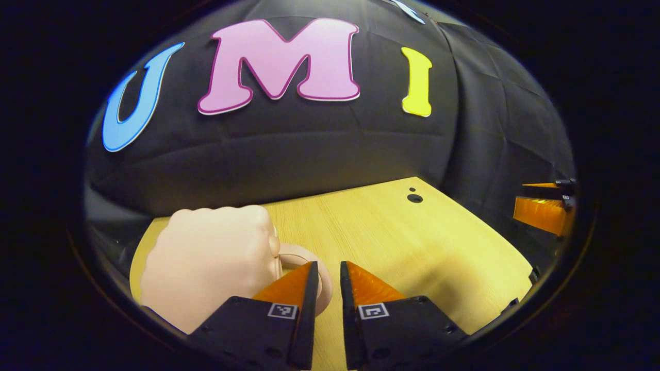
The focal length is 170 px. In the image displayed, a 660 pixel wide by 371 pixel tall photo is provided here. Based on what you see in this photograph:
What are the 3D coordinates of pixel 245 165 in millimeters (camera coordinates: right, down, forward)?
(-211, -64, 356)

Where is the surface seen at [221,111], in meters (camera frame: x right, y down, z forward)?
(-0.223, -0.177, 0.240)

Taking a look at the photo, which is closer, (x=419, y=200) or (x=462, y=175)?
(x=419, y=200)

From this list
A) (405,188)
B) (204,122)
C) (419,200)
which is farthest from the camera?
(405,188)

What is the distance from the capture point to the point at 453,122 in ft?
1.793

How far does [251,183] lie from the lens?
40.5 centimetres

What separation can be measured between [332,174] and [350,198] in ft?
0.360

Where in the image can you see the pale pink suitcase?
[206,257]

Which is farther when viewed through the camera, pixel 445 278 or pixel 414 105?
pixel 414 105

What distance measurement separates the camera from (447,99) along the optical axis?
1.513 feet

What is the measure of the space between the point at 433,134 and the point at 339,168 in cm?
42.3

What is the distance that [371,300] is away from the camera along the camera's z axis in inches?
2.78

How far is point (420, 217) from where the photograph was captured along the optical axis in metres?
0.442

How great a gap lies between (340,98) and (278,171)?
0.258 metres

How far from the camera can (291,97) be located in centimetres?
29.2

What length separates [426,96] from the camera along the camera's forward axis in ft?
1.376

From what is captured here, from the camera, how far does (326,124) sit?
369mm

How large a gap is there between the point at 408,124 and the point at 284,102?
15.10 inches

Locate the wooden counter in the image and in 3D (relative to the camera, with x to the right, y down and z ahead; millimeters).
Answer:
(412,247), at (189, 157, 343)
